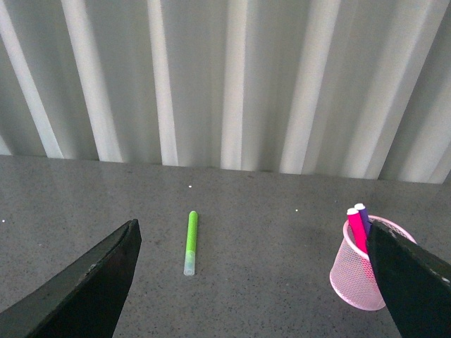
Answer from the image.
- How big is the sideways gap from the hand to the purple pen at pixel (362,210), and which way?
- 171mm right.
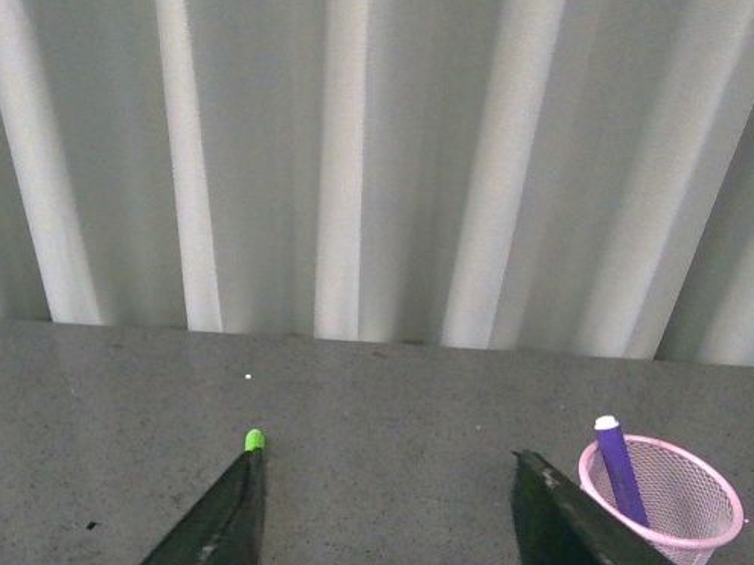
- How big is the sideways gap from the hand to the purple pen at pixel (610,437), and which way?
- 169mm right.
